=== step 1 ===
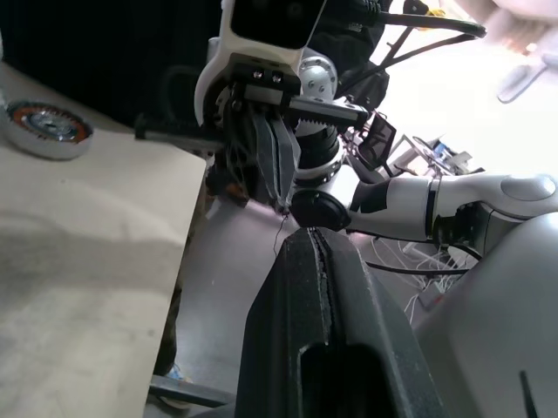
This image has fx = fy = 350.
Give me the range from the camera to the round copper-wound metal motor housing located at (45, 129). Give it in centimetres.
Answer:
38.2 cm
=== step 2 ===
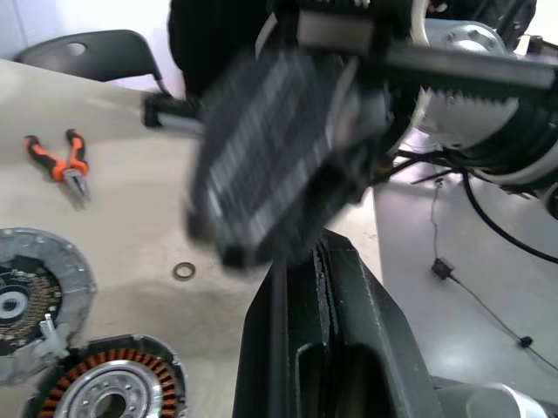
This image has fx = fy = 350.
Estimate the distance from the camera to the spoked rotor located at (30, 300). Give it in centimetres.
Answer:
19.4 cm
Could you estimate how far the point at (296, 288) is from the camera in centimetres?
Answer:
6.6 cm
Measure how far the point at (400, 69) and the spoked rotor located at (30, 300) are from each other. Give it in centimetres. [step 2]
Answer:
22.2 cm
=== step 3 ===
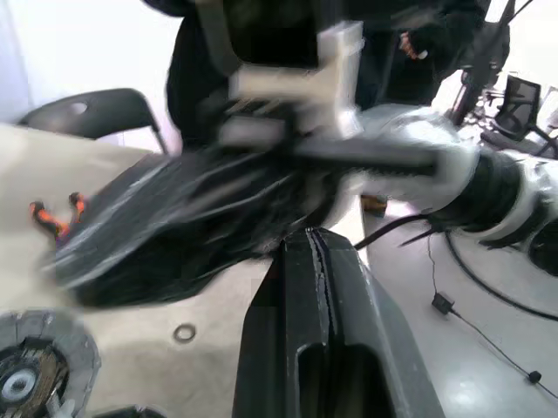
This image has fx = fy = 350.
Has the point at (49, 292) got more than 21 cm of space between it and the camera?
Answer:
Yes
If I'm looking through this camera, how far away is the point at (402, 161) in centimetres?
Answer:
9.8 cm
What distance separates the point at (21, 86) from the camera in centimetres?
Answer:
73.0 cm
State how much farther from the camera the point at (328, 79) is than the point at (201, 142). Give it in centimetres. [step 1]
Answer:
8.0 cm
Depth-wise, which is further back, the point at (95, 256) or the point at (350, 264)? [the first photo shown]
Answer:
The point at (95, 256)
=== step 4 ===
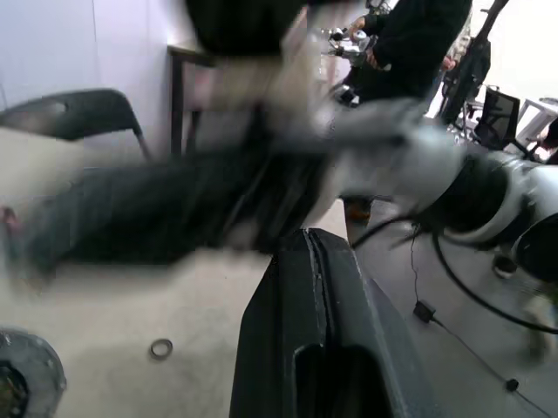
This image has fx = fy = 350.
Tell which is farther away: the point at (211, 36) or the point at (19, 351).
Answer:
The point at (19, 351)
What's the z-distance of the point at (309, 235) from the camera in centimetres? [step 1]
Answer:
8.7 cm
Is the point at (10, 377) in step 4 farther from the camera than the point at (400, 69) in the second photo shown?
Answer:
Yes
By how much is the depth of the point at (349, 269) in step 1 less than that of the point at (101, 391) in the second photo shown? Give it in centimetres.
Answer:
13.2 cm
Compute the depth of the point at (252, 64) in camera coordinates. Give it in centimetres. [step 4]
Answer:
11.3 cm
